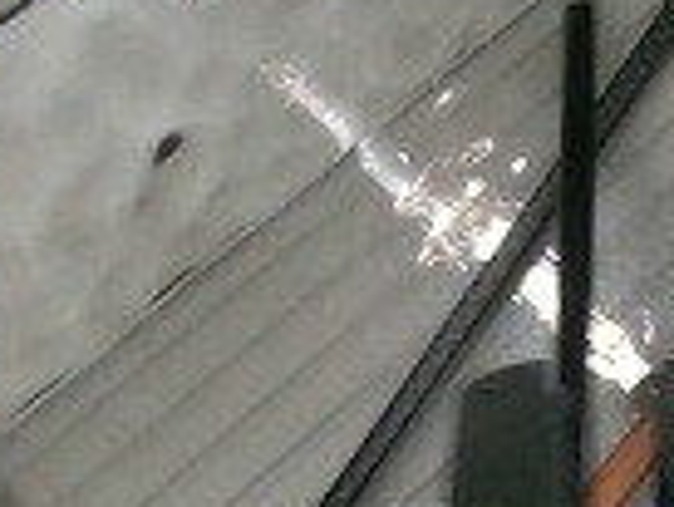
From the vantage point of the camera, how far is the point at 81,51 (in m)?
0.154

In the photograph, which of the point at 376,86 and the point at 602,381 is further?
the point at 376,86

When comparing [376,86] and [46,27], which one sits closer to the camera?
[46,27]

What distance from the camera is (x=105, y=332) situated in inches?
7.77

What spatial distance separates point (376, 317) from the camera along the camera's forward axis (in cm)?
19.3

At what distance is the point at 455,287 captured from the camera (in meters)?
0.192

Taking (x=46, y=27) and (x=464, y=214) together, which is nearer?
(x=46, y=27)

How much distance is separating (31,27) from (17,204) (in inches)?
1.15

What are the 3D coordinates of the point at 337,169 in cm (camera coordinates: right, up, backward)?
(0.1, 1.5, -20.7)

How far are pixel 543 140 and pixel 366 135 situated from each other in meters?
0.034

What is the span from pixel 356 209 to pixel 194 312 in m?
0.035

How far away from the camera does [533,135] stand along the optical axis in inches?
7.95

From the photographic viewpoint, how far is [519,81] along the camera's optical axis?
0.207 meters

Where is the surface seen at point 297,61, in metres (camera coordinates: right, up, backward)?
(-0.006, 0.031, -0.183)

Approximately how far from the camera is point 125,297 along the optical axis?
195 millimetres

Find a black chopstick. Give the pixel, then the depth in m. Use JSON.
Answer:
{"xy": [573, 194], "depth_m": 0.193}

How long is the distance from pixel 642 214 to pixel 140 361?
9.4cm

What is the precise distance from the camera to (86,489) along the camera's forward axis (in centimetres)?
19.0
